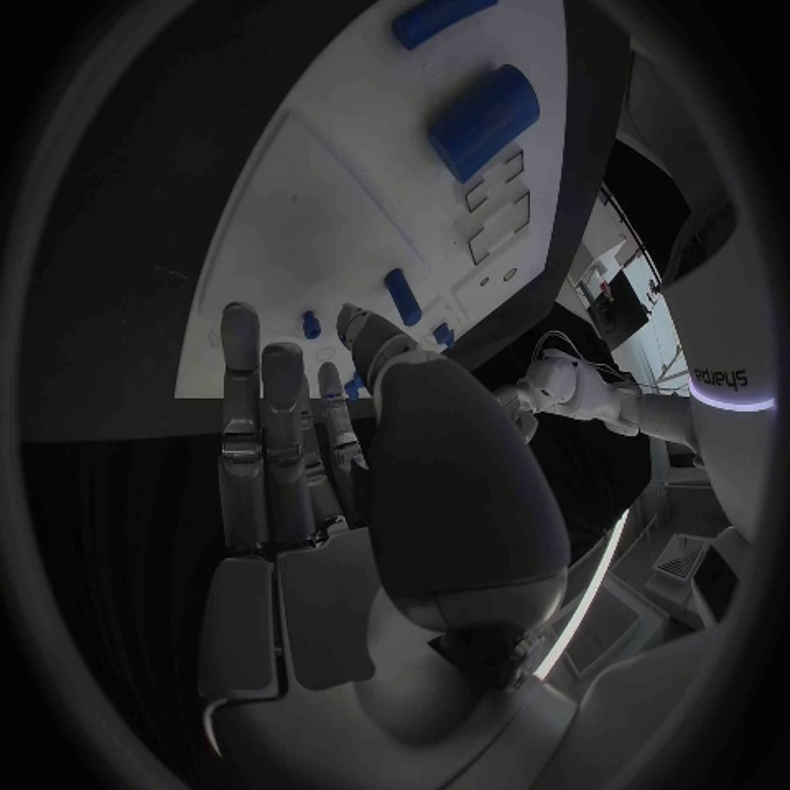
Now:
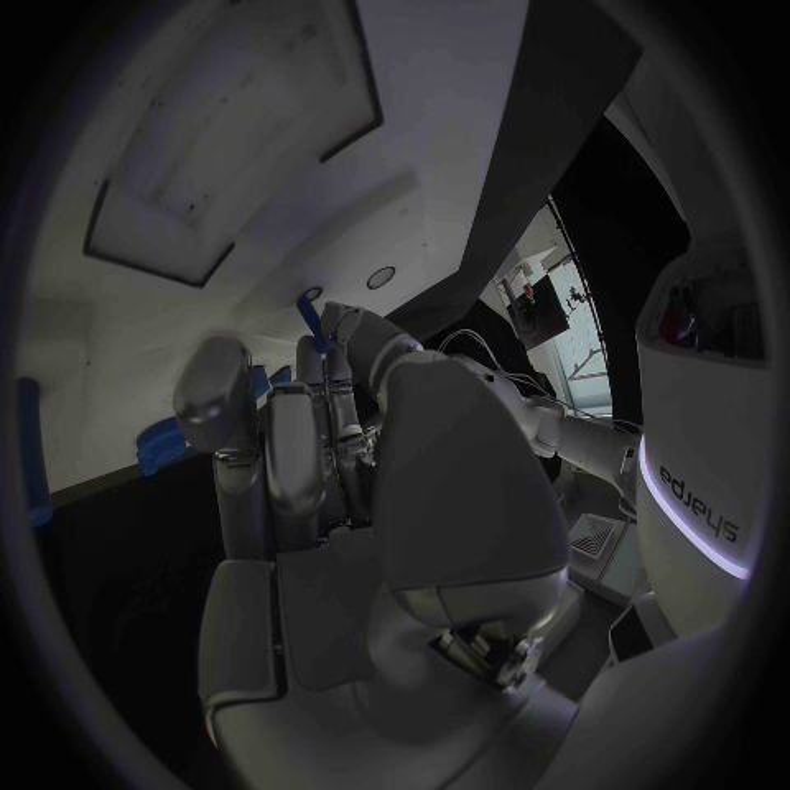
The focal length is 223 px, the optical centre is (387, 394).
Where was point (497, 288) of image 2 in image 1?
[575, 292]
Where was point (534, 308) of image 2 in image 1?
[613, 306]
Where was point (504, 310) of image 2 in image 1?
[584, 312]
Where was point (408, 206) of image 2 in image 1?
[520, 238]
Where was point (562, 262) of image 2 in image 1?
[635, 256]
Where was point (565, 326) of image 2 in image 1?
[645, 320]
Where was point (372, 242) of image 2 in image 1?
[504, 256]
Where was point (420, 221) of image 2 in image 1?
[524, 243]
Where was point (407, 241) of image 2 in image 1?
[517, 254]
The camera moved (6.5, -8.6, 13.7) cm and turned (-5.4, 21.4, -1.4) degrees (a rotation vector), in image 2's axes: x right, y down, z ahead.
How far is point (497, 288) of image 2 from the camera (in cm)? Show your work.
Match in image 1: (575, 292)
Lens distortion: too large to triangulate
Estimated depth: about 152.0 cm
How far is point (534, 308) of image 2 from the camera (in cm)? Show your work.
Match in image 1: (613, 306)
Lens distortion: too large to triangulate
Estimated depth: about 138.6 cm
